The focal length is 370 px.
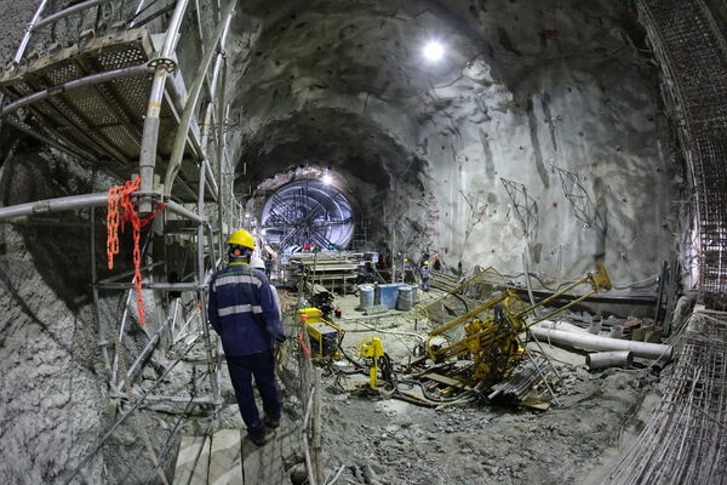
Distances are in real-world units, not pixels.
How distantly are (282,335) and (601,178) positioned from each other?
28.6ft

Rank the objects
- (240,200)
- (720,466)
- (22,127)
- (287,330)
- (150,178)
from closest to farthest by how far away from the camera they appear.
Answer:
(150,178)
(22,127)
(720,466)
(287,330)
(240,200)

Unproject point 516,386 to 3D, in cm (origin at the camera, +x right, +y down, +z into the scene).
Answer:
(198, 185, 483)

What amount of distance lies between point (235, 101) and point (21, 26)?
7.97 meters

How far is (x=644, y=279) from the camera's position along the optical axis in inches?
316

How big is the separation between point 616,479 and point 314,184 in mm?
19464

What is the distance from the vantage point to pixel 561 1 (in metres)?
8.00

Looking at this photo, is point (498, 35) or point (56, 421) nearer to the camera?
point (56, 421)

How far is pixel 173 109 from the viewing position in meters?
2.28

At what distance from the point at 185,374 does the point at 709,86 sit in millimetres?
8505

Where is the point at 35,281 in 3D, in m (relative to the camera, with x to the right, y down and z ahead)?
(-2.03, 0.24, 2.31)

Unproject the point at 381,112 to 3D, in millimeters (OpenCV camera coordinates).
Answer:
(657, -4869, 13984)

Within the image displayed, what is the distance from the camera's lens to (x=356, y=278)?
1423cm

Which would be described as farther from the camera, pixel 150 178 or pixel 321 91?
pixel 321 91

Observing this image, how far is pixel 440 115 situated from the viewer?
511 inches

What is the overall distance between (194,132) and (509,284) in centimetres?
941

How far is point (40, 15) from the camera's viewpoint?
2379 millimetres

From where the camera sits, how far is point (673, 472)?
2666 mm

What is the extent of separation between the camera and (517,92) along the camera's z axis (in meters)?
10.5

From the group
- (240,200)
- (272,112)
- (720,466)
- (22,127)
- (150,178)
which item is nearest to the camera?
(150,178)

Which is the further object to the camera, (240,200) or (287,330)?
(240,200)

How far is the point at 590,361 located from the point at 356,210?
15952 millimetres

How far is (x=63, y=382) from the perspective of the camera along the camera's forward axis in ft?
8.01
